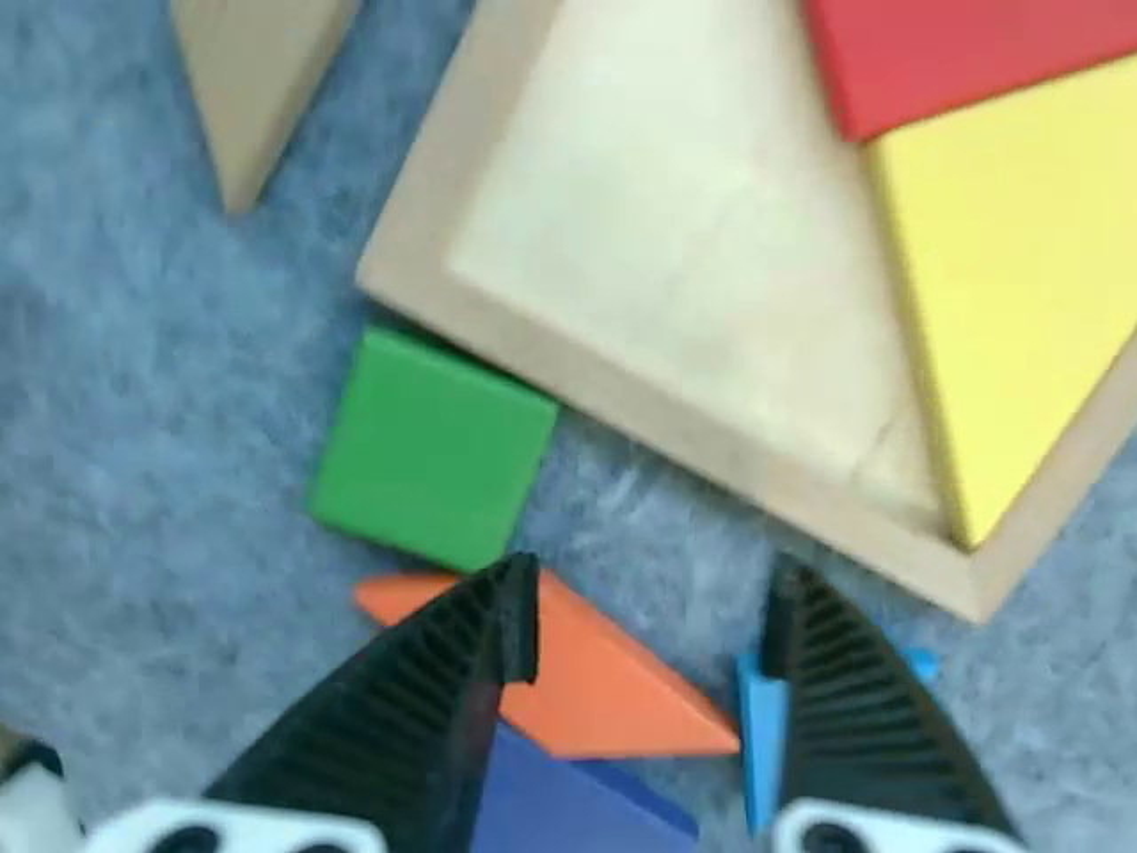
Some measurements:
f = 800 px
> Treated as a south-up map, would the yellow triangle at pixel 1008,191 lie to the south of the orange triangle at pixel 606,701?
yes
> To line the orange triangle at pixel 606,701 up horizontally with the green square at pixel 432,457 in the image, which way should it slide, right or left?
left
> For the longest reach from an image edge to the yellow triangle at pixel 1008,191, should the arm enter from the right or left edge?
left
> If y counts upward from the bottom of the image, does max(y of the yellow triangle at pixel 1008,191, y of the green square at pixel 432,457) equal the y of the yellow triangle at pixel 1008,191?
yes
> Imagine looking back at the camera from the far side of the scene. Would the green square at pixel 432,457 be on your left or right compared to the orange triangle at pixel 606,701?
right
